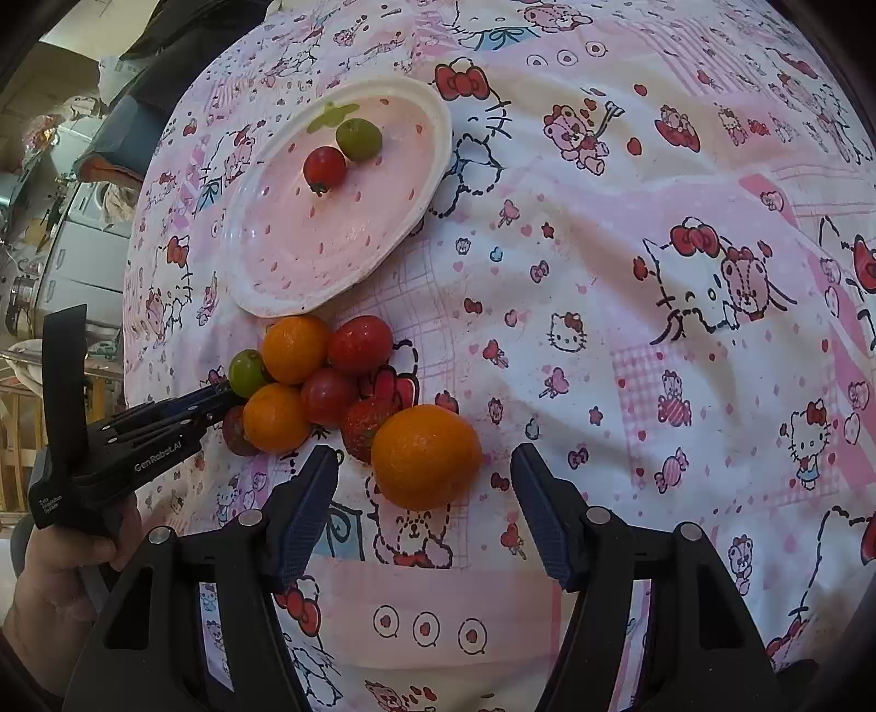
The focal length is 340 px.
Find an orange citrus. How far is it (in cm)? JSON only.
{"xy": [424, 451], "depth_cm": 11.4}
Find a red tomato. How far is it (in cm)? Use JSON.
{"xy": [360, 347], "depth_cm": 16.7}
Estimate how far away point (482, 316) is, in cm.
15.5
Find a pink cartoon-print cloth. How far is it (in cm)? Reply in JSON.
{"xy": [634, 280], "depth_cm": 11.3}
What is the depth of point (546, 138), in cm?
14.9
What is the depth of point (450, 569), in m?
0.129
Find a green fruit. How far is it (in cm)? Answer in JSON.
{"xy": [357, 137], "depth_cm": 18.8}
